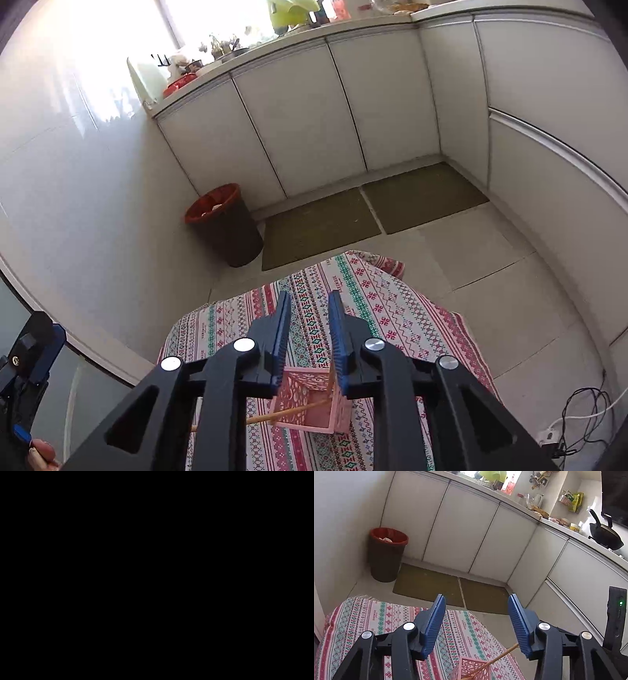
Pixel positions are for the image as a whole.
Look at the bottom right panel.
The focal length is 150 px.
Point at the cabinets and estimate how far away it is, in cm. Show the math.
Pixel: (463, 529)
Endpoints: (435, 519), (482, 539)
Apparent size = √((482 - 435)² + (539 - 519)²) = 51 px
Actual size ≈ 39.4 cm
Depth = focal length · actual size / apparent size = 150 · 39.4 / 51 = 115.9 cm
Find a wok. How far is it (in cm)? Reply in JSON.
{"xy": [604, 535], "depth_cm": 76.4}
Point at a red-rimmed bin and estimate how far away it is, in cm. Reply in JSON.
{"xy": [387, 555], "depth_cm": 77.8}
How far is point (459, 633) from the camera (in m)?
0.47
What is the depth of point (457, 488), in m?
0.95
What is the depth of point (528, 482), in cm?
155.6
